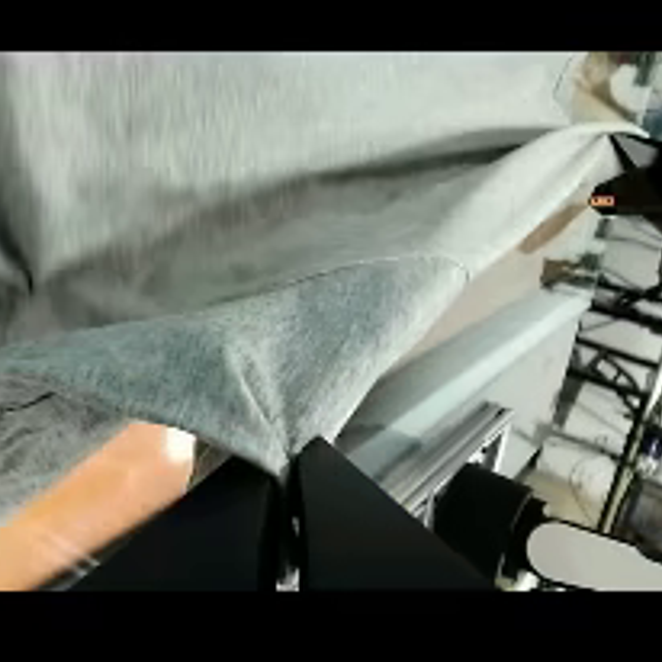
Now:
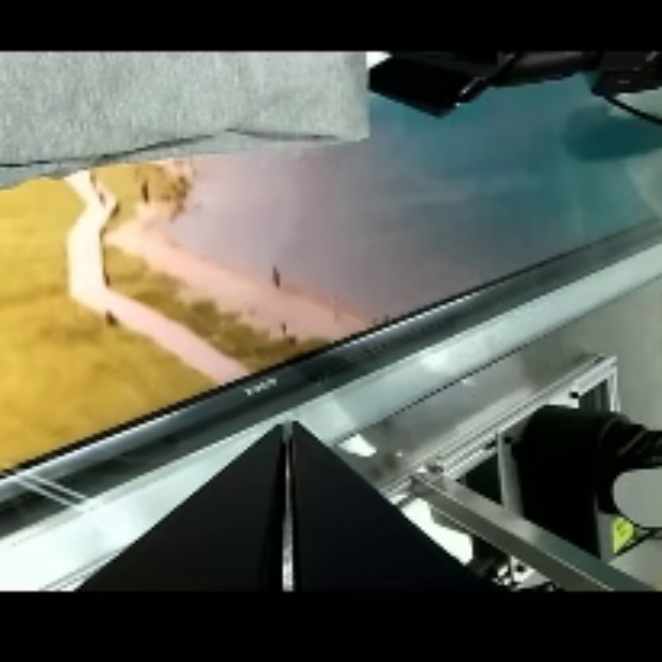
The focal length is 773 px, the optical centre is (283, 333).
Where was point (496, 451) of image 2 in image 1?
[425, 509]
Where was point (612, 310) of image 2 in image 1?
[519, 365]
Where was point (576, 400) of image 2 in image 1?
[483, 454]
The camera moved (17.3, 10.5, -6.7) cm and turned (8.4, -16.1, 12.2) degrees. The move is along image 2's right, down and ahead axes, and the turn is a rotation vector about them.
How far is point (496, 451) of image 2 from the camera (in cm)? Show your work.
Match in image 1: (425, 509)
Lens distortion: small
Without the rotation = (425, 509) rotated by (-8.4, 16.1, -12.2) degrees = (735, 594)
Disparity in x = 735 − 496 = 239 px
Pixels from centre = 735 − 283 = 452 px
Depth = (focal length × move right − pixels from centre × move ahead) / disparity = (773 × 17.3 − 452 × (-6.7)) / 239 = (13372.9 − (-3028.4)) / 239 = 16401.3 / 239 = 68.6 cm
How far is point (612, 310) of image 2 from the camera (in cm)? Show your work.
Match in image 1: (519, 365)
Lens distortion: small
Without the rotation = (519, 365) rotated by (-8.4, 16.1, -12.2) degrees = (805, 408)
Disparity in x = 805 − 612 = 193 px
Pixels from centre = 805 − 283 = 522 px
Depth = (focal length × move right − pixels from centre × move ahead) / disparity = (773 × 17.3 − 522 × (-6.7)) / 193 = (13372.9 − (-3497.4)) / 193 = 16870.3 / 193 = 87.4 cm
